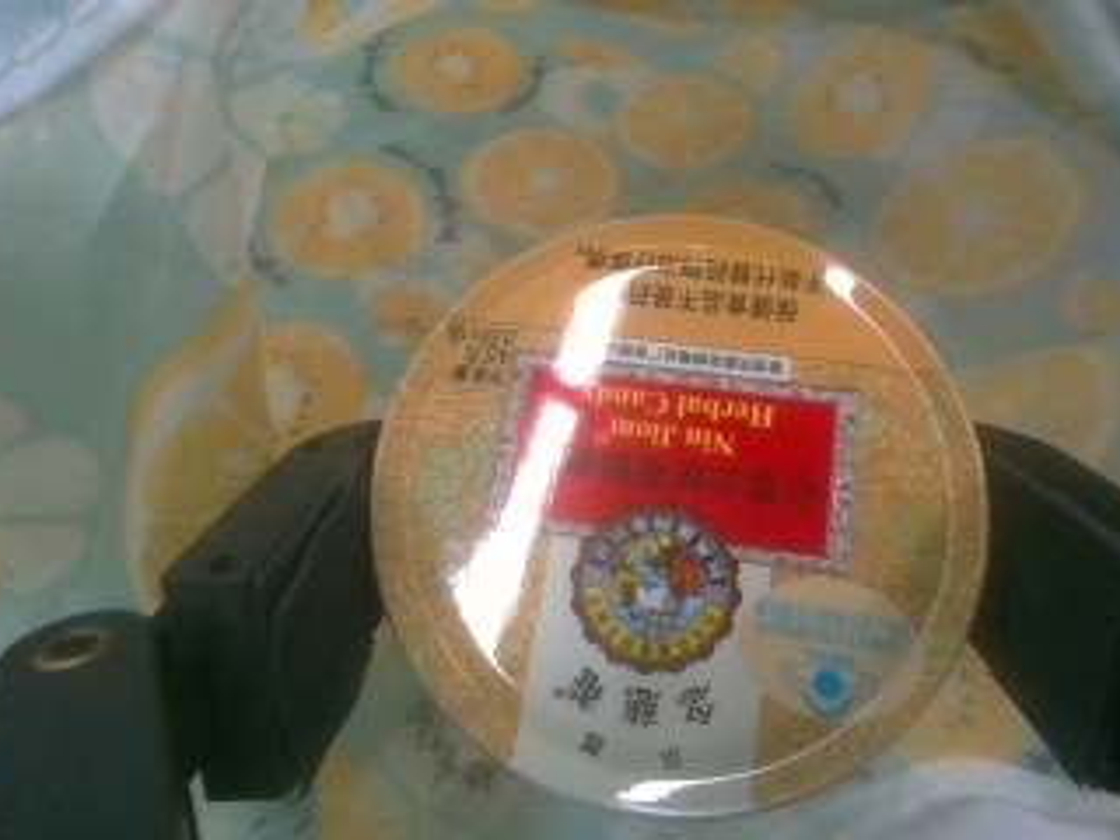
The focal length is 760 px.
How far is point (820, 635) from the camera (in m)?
0.073
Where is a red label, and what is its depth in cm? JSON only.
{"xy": [719, 453], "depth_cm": 7.7}
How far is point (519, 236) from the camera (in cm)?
23.2
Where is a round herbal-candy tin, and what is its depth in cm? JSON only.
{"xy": [677, 495], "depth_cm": 7.6}
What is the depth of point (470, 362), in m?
0.081
